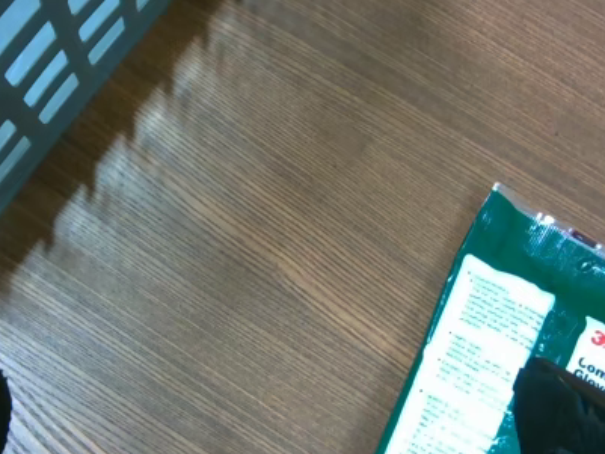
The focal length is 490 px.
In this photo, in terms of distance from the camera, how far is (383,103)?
300mm

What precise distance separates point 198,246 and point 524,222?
0.187 m

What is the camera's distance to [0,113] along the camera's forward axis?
19.0 cm

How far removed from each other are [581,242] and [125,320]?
0.855 ft

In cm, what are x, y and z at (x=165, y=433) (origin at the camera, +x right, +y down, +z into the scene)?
(-7.0, 10.6, 24.7)

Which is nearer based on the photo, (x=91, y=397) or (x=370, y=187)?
(x=91, y=397)

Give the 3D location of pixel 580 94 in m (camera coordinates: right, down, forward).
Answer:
(0.175, -0.084, 0.320)

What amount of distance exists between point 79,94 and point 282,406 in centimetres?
19.5

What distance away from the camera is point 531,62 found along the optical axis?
12.60 inches

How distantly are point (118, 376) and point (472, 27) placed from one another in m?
0.299

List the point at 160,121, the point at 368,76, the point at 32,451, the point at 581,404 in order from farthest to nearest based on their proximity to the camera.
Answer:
the point at 368,76, the point at 160,121, the point at 32,451, the point at 581,404

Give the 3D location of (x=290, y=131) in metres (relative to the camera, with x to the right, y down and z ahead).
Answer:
(-0.008, -0.056, 0.288)

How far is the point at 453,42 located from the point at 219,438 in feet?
0.893

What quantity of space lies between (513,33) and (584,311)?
0.177m

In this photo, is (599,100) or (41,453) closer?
(41,453)

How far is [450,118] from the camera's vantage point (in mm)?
304

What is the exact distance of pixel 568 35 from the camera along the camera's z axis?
0.328m

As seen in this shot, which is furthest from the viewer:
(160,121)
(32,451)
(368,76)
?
(368,76)

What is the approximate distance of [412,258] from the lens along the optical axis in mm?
284

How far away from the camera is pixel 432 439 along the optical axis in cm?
25.2

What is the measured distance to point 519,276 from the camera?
27.9 centimetres

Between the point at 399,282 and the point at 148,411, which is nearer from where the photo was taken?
the point at 148,411

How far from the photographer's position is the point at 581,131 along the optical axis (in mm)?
315
